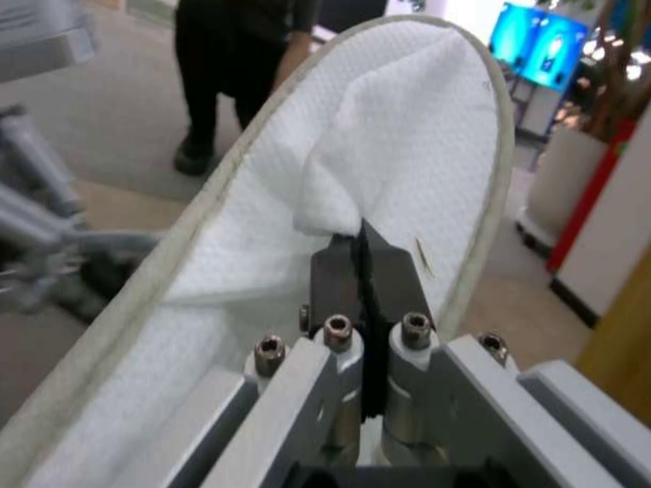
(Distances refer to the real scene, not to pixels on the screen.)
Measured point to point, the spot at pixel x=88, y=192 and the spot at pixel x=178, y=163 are 28.0 cm apart.
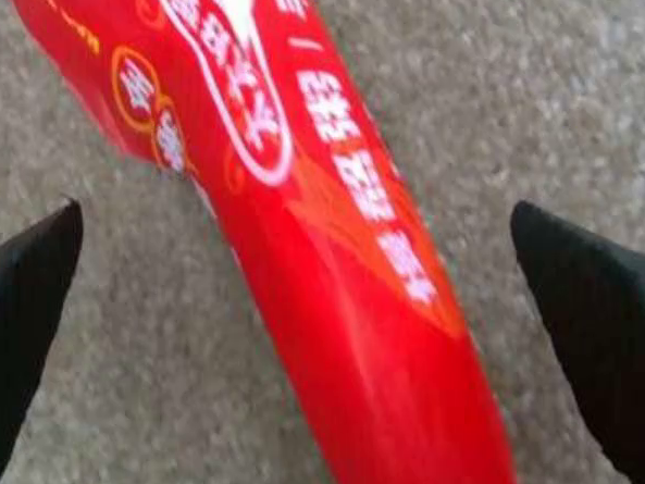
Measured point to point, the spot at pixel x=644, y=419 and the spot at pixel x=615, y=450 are 0.9 cm apart.
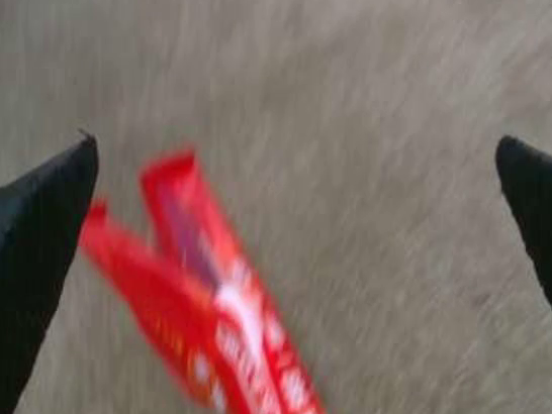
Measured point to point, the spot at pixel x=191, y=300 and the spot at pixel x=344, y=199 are 10.0 cm apart.
